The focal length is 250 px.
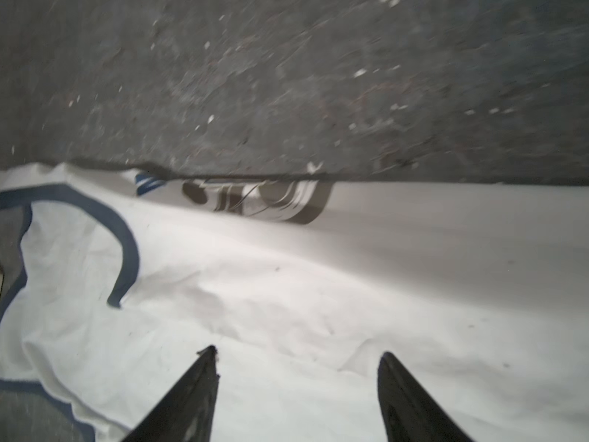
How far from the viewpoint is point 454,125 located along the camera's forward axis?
0.16 m

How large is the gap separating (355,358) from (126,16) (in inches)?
15.48

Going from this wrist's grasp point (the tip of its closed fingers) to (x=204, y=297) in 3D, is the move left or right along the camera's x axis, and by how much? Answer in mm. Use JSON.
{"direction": "left", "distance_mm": 78}

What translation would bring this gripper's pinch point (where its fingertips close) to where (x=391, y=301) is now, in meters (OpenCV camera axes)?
(0.066, 0.002, 0.074)

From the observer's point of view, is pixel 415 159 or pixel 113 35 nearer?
pixel 415 159

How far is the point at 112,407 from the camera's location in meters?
0.25

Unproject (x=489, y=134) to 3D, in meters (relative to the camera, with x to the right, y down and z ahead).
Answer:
(0.125, -0.052, 0.155)

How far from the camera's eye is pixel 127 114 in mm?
269

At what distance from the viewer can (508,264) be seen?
14.8 cm

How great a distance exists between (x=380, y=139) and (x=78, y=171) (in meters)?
0.33

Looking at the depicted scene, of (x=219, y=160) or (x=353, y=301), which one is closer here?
(x=353, y=301)

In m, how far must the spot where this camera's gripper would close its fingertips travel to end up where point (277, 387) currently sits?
0.12

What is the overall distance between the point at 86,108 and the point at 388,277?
14.42 inches

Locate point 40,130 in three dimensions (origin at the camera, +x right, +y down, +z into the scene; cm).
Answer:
(-32.2, -10.8, 32.2)

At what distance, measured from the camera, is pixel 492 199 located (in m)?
0.15

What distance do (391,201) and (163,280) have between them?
0.21 m

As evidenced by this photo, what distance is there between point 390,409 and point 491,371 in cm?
11.4

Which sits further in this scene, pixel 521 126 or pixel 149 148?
pixel 149 148

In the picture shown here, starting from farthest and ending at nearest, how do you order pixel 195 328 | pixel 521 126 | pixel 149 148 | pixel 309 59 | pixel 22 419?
pixel 22 419 → pixel 149 148 → pixel 195 328 → pixel 309 59 → pixel 521 126

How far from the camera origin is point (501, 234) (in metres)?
0.15

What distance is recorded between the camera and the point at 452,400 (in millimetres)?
154

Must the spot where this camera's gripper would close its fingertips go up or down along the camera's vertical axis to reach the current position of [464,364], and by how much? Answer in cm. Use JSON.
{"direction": "down", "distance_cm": 3.4}

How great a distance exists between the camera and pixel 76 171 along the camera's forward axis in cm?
28.9

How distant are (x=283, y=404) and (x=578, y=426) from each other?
0.18m

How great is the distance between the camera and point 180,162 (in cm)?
24.0

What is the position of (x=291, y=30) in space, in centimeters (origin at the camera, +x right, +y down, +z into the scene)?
(-0.2, -14.9, 20.7)

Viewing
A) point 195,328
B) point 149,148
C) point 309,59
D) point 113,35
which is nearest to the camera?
point 309,59
